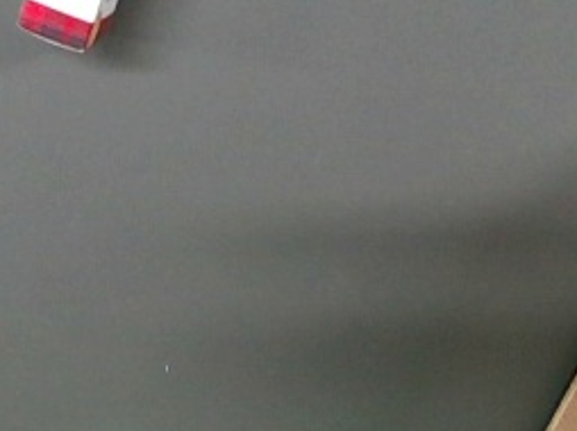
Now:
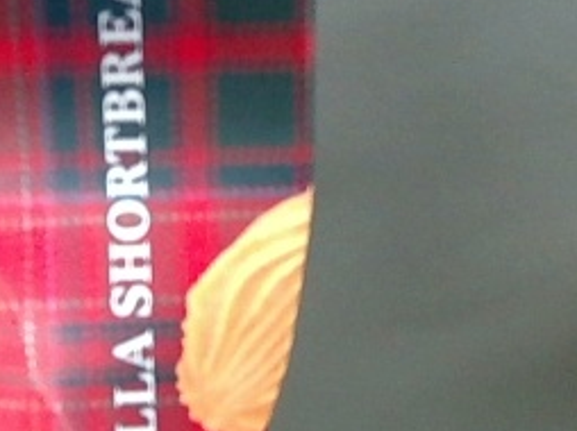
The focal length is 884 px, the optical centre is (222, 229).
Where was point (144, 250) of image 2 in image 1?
out of view
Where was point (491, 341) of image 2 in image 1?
[393, 191]
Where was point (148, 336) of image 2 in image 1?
out of view
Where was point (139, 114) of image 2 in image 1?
out of view
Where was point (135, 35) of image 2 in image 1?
out of view
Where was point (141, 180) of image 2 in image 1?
out of view
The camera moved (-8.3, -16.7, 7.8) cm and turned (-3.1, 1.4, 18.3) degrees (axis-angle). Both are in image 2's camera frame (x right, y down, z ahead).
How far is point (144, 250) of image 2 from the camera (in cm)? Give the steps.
Match in image 1: out of view, so can't triangulate
Estimated depth ≈ 8.8 cm
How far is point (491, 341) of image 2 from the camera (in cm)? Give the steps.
Match in image 1: (393, 191)
Lens distortion: small
With the camera's turn undone = (393, 191) rotated by (3.1, -1.4, -18.3) degrees = (344, 95)
Disparity in y = 95 − 341 = -246 px
Pixels from centre = 95 − 229 = -134 px
Depth = (focal length × move down − pixels from centre × move ahead) ÷ disparity = (884 × (-16.7) − (-134) × 7.8) ÷ (-246) = (-14762.8 − (-1045.2)) ÷ (-246) = -13717.6 ÷ (-246) = 55.8 cm
